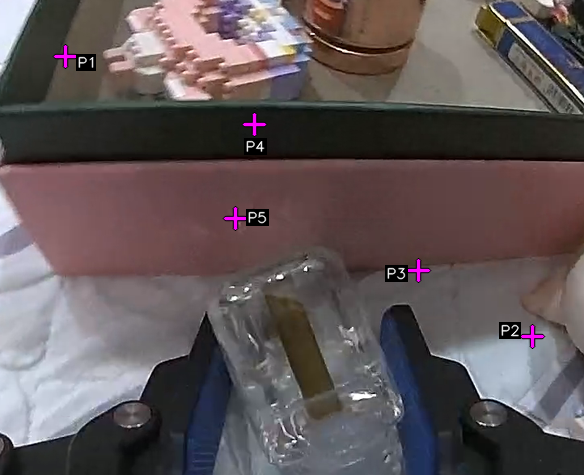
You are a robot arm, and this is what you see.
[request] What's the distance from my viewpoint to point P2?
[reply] 13.1 centimetres
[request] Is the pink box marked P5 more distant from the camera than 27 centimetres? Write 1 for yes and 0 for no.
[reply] 0
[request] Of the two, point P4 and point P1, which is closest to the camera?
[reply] Point P4
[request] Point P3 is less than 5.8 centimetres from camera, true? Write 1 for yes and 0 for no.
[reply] 0
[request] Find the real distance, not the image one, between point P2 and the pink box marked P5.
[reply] 9.1 centimetres
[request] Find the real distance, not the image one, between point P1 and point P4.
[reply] 6.5 centimetres
